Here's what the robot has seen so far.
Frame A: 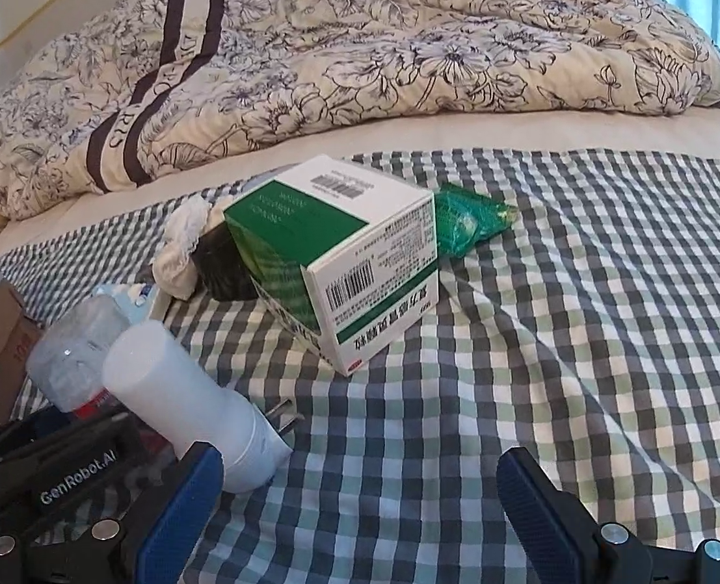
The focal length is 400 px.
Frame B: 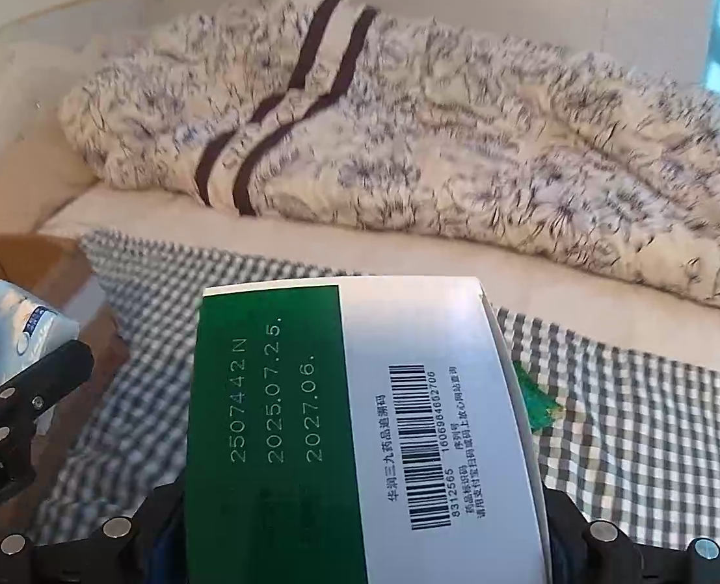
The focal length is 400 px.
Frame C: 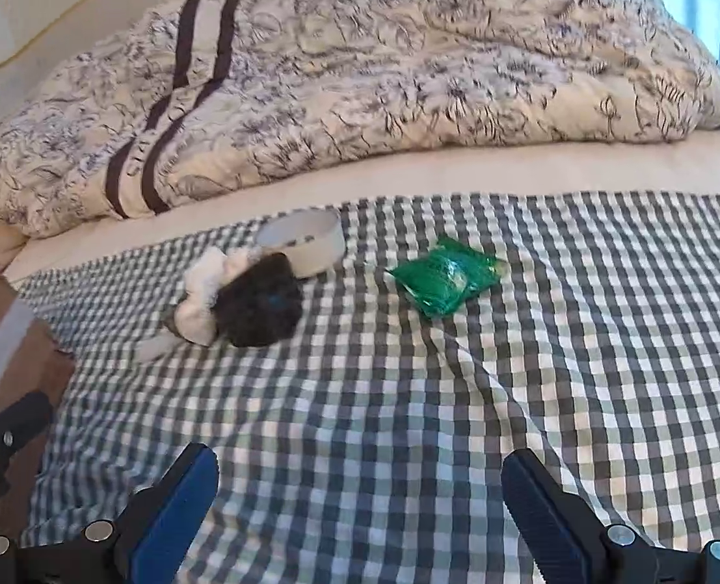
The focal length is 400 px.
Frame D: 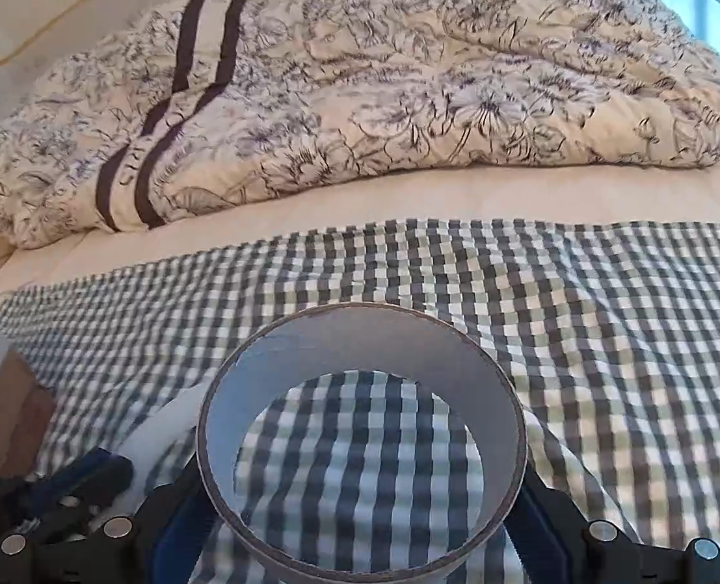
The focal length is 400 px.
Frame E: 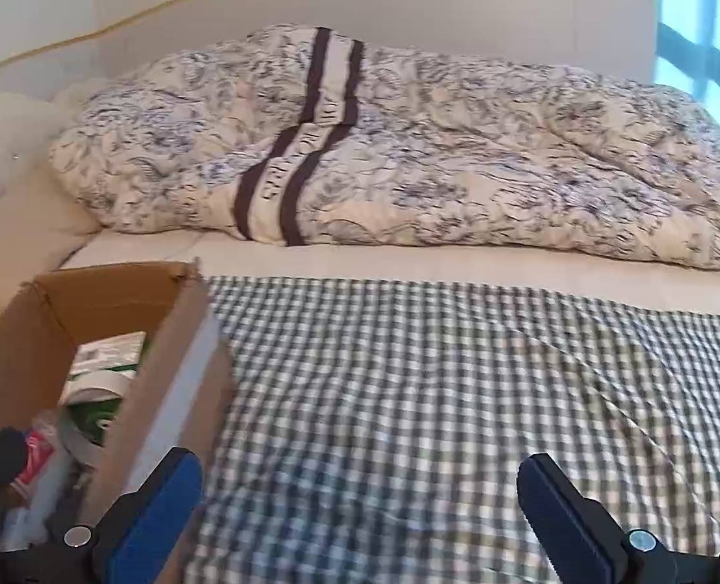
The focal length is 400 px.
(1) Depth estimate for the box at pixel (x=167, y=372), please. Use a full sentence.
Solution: Looking through the camera, the box at pixel (x=167, y=372) is about 24.7 centimetres away.
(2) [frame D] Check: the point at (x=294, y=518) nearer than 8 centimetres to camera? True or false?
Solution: false
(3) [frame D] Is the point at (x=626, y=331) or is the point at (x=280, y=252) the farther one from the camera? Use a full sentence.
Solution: Comparing the point at (x=280, y=252) and the point at (x=626, y=331), the more distant object is the point at (x=280, y=252).
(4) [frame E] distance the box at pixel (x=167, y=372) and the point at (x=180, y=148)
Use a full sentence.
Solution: The straight-line distance between the box at pixel (x=167, y=372) and the point at (x=180, y=148) is 69.0 centimetres.
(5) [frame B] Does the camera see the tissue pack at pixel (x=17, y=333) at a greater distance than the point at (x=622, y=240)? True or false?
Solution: false
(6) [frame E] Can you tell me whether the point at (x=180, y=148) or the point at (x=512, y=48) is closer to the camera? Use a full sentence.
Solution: In the comparison between the point at (x=180, y=148) and the point at (x=512, y=48), the closer to the camera is the point at (x=180, y=148).
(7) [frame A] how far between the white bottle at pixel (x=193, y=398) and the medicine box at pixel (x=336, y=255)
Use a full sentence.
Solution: The direct distance between the white bottle at pixel (x=193, y=398) and the medicine box at pixel (x=336, y=255) works out to 8.0 centimetres.
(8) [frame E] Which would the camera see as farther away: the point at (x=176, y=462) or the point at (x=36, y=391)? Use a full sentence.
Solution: Of the point at (x=176, y=462) and the point at (x=36, y=391), the more remote from the camera is the point at (x=36, y=391).
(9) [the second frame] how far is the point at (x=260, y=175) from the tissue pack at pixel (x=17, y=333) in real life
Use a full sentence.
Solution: The distance from the tissue pack at pixel (x=17, y=333) to the point at (x=260, y=175) is 50.3 centimetres.
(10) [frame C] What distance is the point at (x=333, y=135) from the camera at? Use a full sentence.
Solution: From where the picture was taken, the point at (x=333, y=135) is about 47.5 centimetres away.
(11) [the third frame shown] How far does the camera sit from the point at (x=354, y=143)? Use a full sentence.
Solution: Along the camera's viewing axis, the point at (x=354, y=143) is 47.9 centimetres out.
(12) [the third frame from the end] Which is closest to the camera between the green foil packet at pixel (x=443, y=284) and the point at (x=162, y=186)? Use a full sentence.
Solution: Between the green foil packet at pixel (x=443, y=284) and the point at (x=162, y=186), the one that comes first in depth is the green foil packet at pixel (x=443, y=284).
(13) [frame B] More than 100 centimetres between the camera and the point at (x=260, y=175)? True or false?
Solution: false
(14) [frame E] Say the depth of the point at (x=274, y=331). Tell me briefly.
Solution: The depth at the point at (x=274, y=331) is 46.5 centimetres.
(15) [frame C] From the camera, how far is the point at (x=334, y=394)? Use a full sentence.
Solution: The distance from the camera to the point at (x=334, y=394) is 26.1 centimetres.
